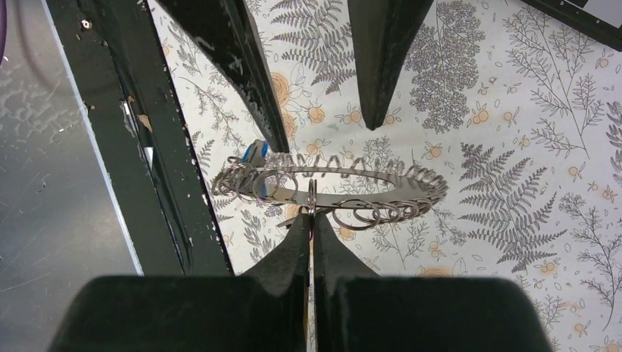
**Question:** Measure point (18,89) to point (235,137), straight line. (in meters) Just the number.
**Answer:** 0.296

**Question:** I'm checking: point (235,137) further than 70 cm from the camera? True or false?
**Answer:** False.

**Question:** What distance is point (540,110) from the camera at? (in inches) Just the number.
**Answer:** 12.7

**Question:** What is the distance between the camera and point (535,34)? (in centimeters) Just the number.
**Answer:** 31.1

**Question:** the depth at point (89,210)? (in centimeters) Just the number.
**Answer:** 41.7

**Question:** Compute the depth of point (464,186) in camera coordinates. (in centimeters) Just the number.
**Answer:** 34.4

